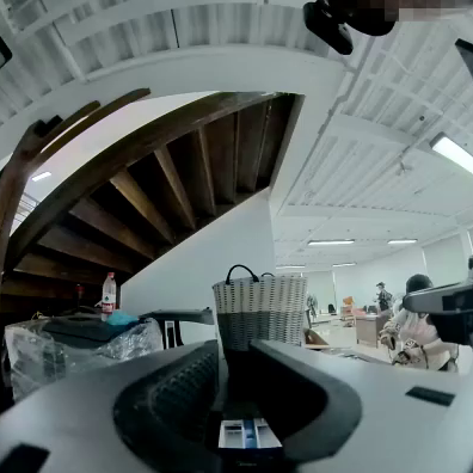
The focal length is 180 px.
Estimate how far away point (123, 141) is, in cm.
81.3
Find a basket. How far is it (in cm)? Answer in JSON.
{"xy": [263, 306], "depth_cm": 66.2}
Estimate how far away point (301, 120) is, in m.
1.105
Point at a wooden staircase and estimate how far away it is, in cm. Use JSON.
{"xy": [189, 166], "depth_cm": 122.8}
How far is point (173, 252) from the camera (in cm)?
204.3
